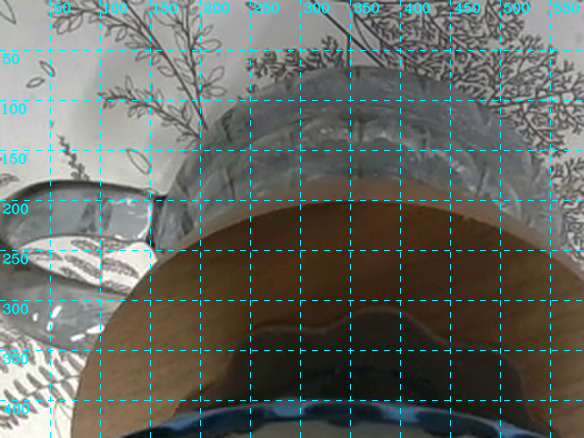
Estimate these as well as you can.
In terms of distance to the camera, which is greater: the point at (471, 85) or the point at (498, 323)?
The point at (471, 85) is the farther one.

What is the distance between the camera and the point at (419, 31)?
21.3 cm.

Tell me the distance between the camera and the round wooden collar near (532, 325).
Depth: 11.7 cm.

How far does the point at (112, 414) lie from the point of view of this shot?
Maybe 13.2 cm.

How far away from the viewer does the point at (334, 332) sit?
Maybe 12.1 cm.

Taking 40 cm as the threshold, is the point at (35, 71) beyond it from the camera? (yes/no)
No

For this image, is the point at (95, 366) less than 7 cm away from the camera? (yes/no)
No

